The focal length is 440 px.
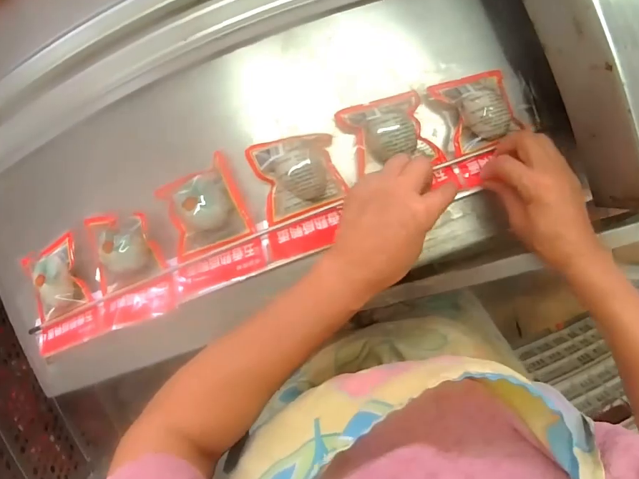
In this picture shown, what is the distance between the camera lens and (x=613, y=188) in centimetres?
33.0

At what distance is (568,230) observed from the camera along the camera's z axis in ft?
1.047

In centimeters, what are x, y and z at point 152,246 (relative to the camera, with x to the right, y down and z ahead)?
(-17.0, 0.6, 42.8)

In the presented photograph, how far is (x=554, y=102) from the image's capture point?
0.417 metres

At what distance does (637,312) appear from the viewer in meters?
0.283

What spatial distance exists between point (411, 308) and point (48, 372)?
0.477 m

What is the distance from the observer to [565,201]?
32.2cm

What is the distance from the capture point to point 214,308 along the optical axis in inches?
19.27

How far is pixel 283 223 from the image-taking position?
16.36 inches

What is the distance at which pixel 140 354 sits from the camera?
0.485m

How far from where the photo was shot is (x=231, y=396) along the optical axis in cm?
28.7

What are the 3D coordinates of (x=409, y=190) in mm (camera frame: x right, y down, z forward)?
(69, -38, 338)

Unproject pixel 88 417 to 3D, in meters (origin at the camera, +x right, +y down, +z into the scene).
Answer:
(-0.447, 0.331, 0.709)
